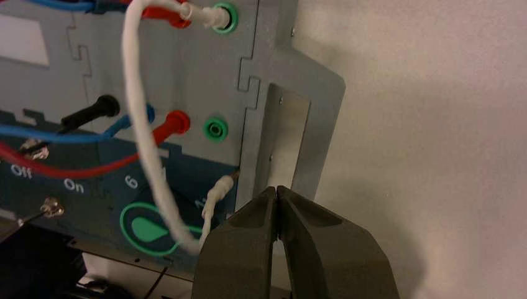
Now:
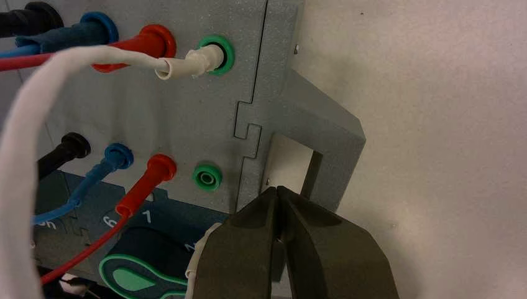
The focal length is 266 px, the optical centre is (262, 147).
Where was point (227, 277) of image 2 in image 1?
on the gripper
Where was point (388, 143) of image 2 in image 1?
[372, 110]
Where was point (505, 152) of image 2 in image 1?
[481, 111]
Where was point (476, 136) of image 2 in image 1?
[451, 97]
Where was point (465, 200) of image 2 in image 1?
[452, 164]
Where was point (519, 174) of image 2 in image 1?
[498, 132]
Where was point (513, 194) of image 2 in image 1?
[496, 154]
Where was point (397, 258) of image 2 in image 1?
[395, 230]
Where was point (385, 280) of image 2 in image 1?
on the gripper
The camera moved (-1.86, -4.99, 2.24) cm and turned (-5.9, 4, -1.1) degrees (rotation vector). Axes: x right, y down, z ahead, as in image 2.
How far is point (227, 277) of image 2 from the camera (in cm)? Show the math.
In image 1: it moves with the camera, so can't triangulate
Estimated depth ≈ 6.9 cm
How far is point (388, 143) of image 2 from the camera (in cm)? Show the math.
In image 1: (372, 110)
Lens distortion: small
Without the rotation = (372, 110) rotated by (5.9, -4, 1.1) degrees = (354, 85)
Disparity in y = 85 - 143 = -58 px
Pixels from centre = 85 - 147 = -62 px
Depth = (focal length × move down - pixels from centre × move ahead) / disparity = (266 × (-4.99) - (-62) × 2.24) / (-58) = (-1327.34 - (-138.88)) / (-58) = -1188.46 / (-58) = 20.5 cm
